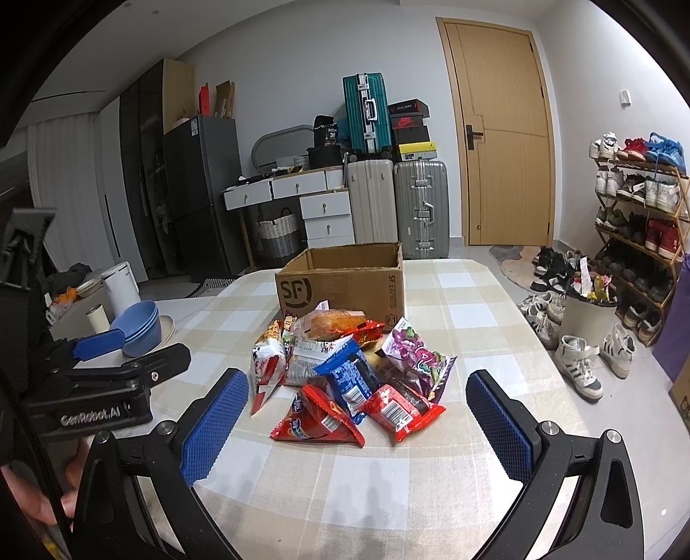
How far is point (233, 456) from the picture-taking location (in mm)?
241

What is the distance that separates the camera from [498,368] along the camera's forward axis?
0.329m

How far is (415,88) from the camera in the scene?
1796mm

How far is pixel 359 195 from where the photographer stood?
1.856m

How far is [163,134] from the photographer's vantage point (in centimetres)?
167.0

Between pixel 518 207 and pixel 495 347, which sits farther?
pixel 518 207

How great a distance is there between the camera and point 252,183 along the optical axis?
1851 mm

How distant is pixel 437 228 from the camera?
1876 mm

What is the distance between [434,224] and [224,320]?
5.586 ft

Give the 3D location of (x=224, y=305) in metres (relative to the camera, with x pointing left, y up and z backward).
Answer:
(0.319, -0.023, -0.585)

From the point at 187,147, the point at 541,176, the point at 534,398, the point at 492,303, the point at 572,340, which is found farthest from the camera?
the point at 541,176

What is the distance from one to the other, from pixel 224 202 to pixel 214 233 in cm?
29.7

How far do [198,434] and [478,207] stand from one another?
268.4cm

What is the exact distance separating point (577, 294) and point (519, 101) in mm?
2162

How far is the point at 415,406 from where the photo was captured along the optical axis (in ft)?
0.889

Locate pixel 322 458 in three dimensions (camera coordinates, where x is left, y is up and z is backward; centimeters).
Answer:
(3.5, -17.3, -24.3)

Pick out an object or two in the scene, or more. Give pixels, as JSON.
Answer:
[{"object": "shoe rack", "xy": [638, 207]}, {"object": "full bin", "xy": [589, 304]}]
